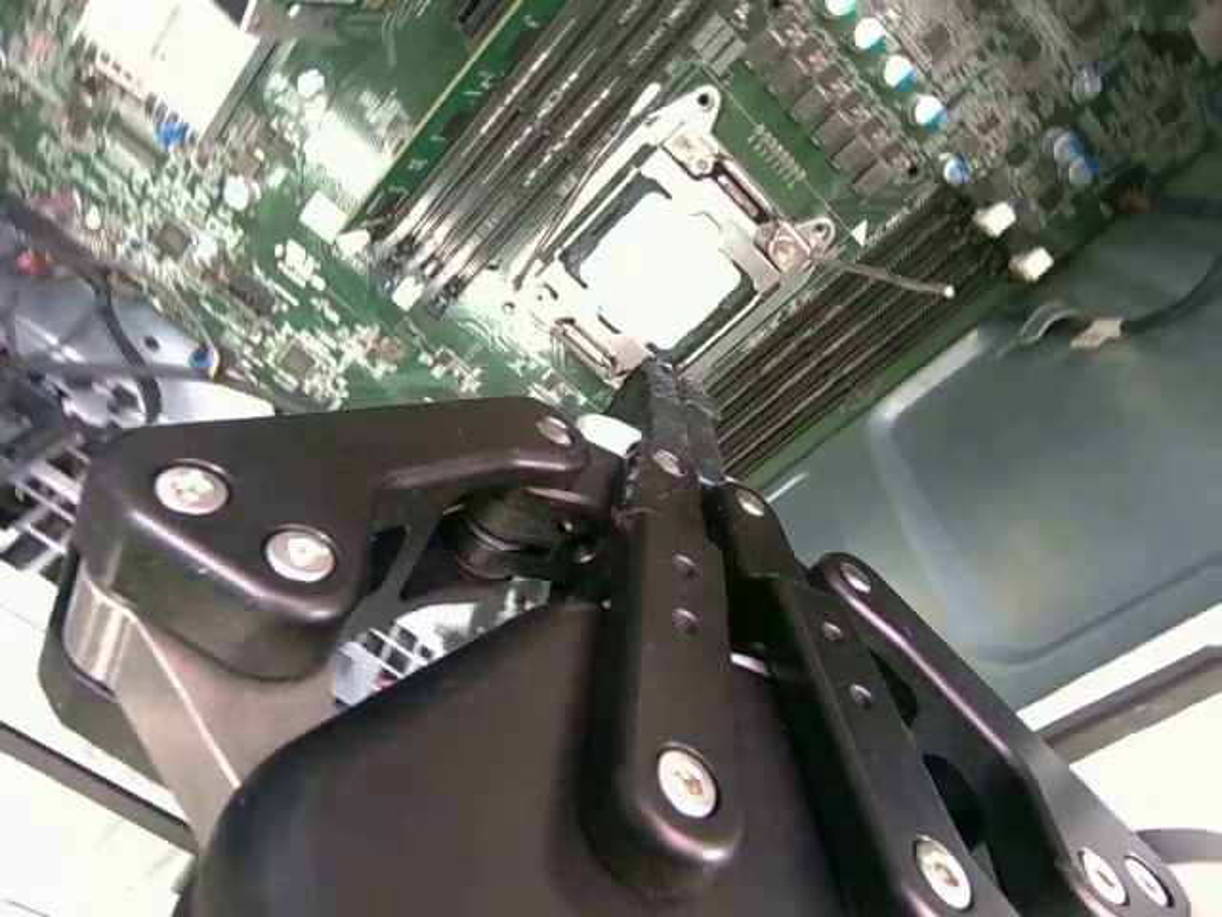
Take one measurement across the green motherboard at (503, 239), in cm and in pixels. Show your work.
Physical span ≈ 34.7 cm
Opposite edges: (75, 239), (1087, 239)
Span in pixels = 1087 - 75 = 1012 px
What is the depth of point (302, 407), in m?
0.294
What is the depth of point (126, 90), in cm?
24.2
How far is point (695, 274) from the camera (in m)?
0.250
